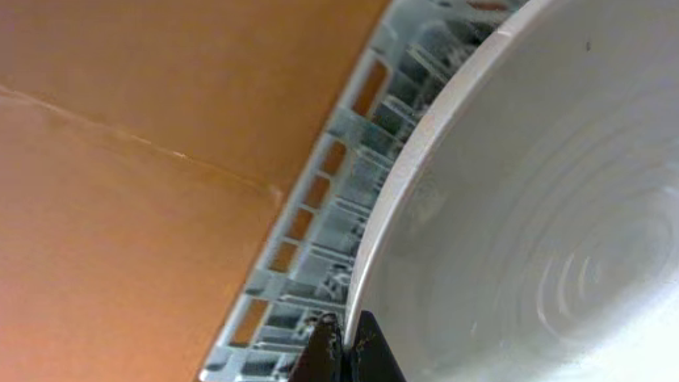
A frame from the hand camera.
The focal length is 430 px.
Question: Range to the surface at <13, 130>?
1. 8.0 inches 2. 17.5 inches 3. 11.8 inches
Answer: 2.

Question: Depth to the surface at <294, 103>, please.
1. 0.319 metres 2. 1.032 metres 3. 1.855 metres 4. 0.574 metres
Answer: 4.

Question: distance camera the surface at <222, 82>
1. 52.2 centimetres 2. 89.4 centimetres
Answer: 1.

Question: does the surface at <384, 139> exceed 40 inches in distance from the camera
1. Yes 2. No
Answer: 2.

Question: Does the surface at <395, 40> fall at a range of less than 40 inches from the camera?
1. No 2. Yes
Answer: 2.

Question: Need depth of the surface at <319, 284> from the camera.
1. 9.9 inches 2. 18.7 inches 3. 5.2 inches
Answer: 2.

